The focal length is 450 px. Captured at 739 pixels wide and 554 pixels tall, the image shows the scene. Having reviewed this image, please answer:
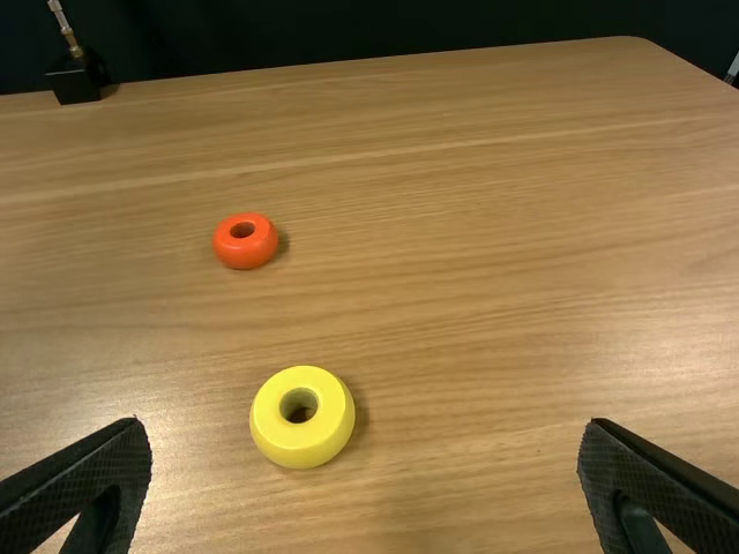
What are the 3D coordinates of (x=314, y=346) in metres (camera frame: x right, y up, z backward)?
(-0.027, -0.039, -0.255)

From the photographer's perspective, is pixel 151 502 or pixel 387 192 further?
pixel 387 192

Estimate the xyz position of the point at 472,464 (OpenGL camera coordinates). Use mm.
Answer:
(51, -85, -204)

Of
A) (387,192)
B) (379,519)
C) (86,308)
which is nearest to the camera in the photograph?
(379,519)

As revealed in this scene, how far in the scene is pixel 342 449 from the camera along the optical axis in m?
0.211

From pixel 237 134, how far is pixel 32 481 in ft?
1.372

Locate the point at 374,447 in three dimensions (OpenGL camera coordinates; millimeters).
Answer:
(6, -80, -212)

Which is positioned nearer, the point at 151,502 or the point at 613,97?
the point at 151,502

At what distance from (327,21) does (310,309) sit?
1.694 ft

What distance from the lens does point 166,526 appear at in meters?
0.191

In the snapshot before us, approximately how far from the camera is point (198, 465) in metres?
0.209

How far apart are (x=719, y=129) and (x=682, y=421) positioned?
33.6 cm

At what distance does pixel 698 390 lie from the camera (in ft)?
0.739

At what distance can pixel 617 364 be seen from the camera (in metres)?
0.238

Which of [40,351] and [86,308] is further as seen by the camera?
[86,308]

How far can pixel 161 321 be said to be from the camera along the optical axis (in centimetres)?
27.3

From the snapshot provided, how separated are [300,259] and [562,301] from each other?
170 millimetres

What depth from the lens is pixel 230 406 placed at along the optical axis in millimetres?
230

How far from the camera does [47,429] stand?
225mm

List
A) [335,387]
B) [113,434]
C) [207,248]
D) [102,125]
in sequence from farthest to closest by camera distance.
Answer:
[102,125], [207,248], [335,387], [113,434]

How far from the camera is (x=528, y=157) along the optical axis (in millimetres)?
388

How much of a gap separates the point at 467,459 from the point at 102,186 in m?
0.364

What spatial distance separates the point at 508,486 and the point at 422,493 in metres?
0.038
